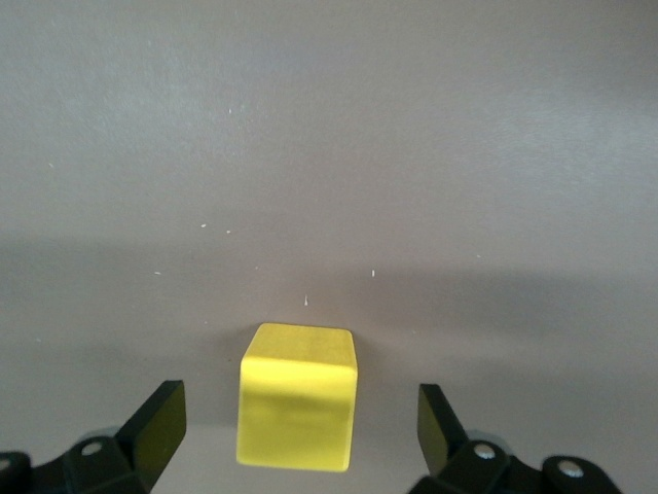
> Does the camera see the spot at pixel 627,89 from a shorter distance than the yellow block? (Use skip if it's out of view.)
no
